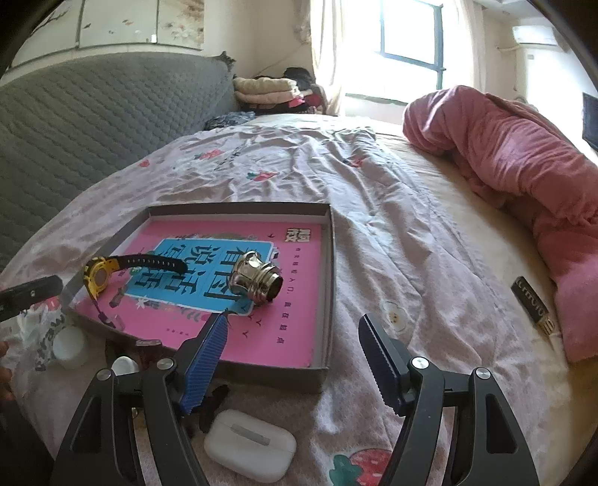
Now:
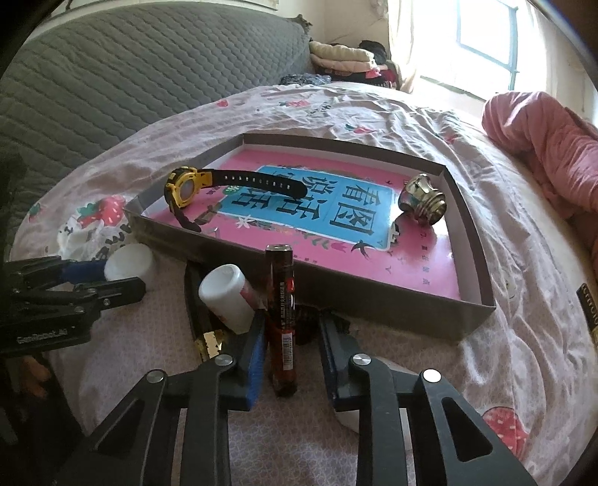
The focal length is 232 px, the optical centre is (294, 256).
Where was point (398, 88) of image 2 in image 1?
[324, 111]
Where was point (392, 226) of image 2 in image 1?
hidden
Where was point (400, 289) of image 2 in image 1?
[224, 361]
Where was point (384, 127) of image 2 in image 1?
[287, 167]
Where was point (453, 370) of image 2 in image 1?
[304, 419]
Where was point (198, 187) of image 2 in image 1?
[109, 272]
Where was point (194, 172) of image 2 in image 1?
[103, 261]
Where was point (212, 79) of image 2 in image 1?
[137, 135]
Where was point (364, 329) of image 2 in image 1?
[225, 386]
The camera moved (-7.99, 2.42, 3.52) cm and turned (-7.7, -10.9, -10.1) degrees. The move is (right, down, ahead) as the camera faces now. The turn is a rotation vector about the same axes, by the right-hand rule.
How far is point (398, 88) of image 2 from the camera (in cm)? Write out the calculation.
In image 1: (324, 111)
Lens distortion: too large to triangulate
Depth by eye ≈ 171.8 cm
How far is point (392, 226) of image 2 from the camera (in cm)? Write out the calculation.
In image 1: hidden, so can't triangulate
Depth by eye ≈ 19.2 cm
